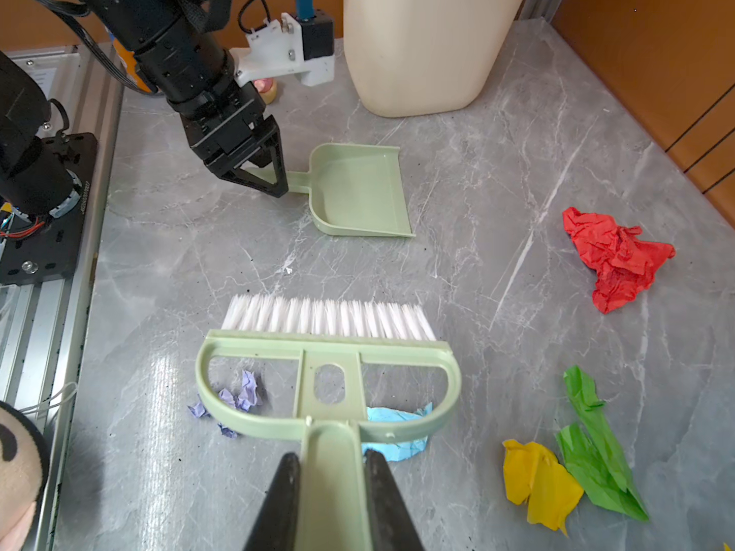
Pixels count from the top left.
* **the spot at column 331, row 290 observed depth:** 34.5 cm
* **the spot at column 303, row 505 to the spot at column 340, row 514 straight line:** 1.0 cm
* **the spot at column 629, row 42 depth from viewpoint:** 54.5 cm
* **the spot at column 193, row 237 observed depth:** 35.7 cm
